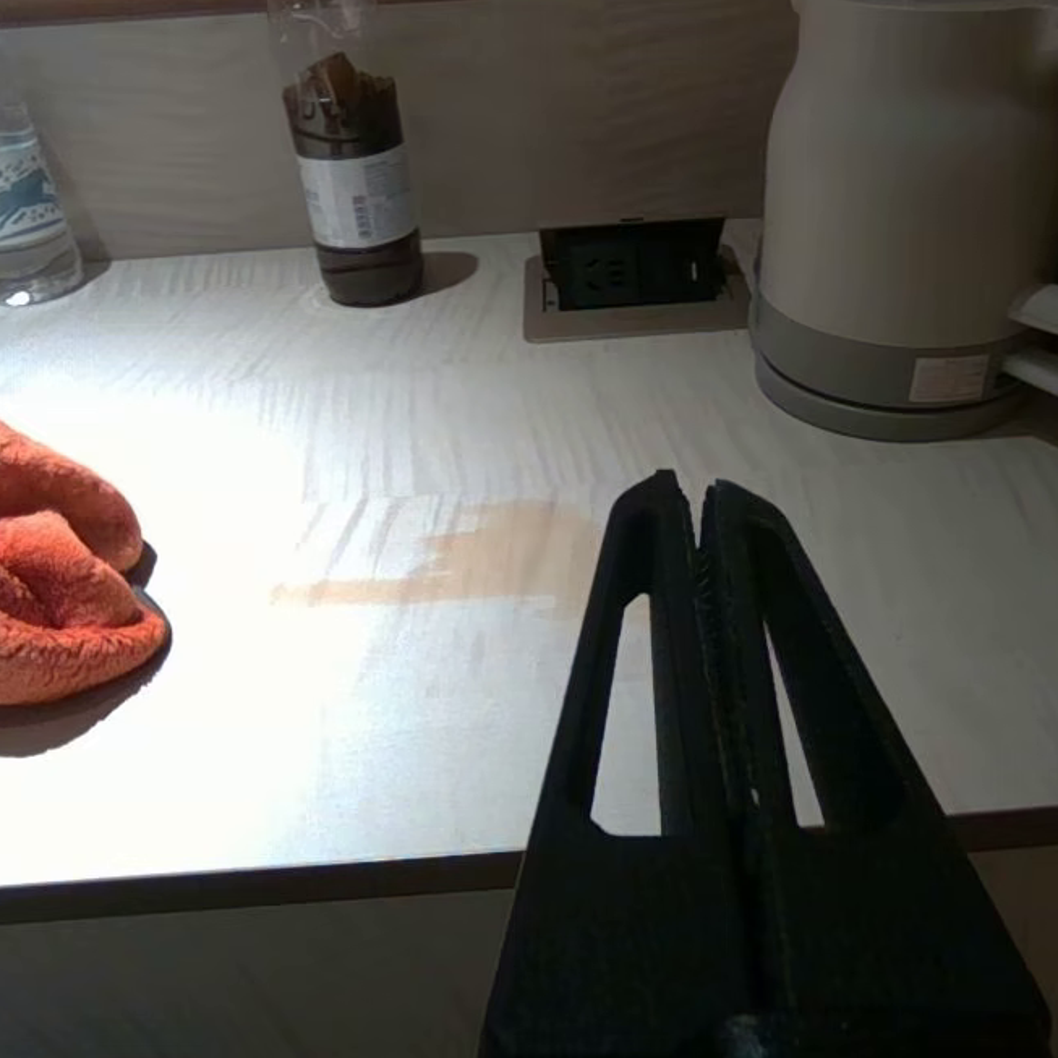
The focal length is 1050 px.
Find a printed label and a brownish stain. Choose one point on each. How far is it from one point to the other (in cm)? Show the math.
Printed label: pixel (362, 204), depth ≈ 60.9 cm
Brownish stain: pixel (520, 553), depth ≈ 44.6 cm
Difference in the image plane ≈ 23.1 cm
Depth difference = 60.9 - 44.6 = 16.3 cm
Distance = √(difference in the image plane² + depth difference²) = √(23.1² + 16.3²) = 28.3 cm
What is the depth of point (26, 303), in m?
0.680
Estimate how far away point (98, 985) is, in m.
0.346
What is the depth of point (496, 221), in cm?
72.9
